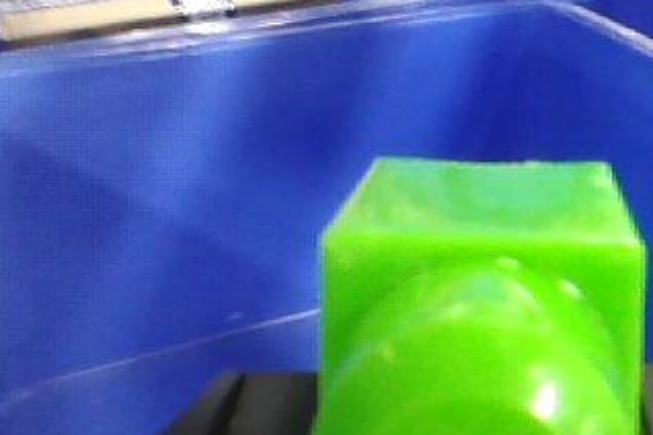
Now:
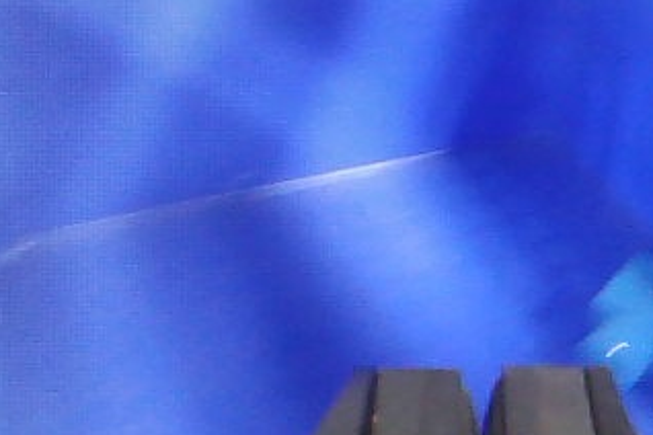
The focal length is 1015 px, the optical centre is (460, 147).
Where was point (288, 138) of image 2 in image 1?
[282, 274]
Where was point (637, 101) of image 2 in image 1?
hidden
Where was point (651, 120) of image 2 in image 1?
hidden
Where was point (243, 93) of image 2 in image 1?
[238, 233]
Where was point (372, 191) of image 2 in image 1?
hidden
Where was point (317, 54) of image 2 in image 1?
[307, 193]
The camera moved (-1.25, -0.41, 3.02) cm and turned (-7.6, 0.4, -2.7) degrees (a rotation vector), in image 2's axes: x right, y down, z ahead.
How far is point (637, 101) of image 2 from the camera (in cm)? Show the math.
Match in image 1: hidden, so can't triangulate
Estimated depth ≈ 48.5 cm
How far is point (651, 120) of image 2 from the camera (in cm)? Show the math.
Match in image 1: hidden, so can't triangulate
Estimated depth ≈ 47.8 cm
